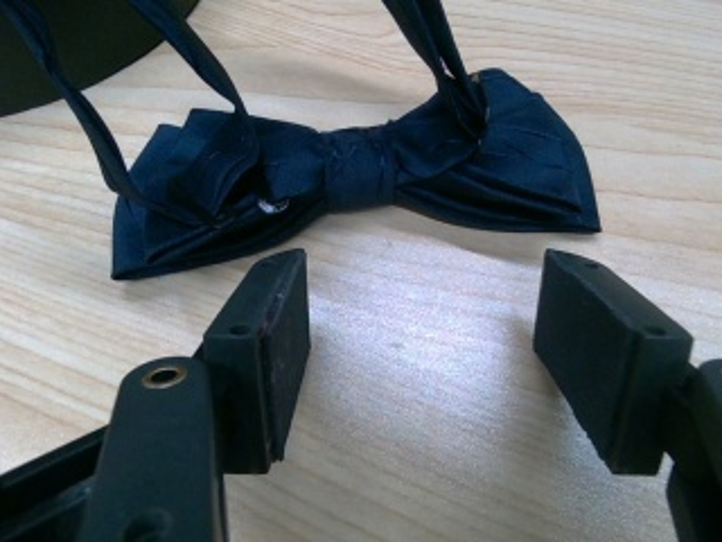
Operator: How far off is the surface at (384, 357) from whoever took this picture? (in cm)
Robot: 10.9
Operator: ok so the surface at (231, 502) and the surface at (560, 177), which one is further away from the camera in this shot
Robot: surface at (560, 177)
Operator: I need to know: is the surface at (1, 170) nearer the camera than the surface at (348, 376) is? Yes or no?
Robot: No
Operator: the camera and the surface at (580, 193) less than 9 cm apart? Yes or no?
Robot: No
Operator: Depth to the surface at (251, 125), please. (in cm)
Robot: 12.5
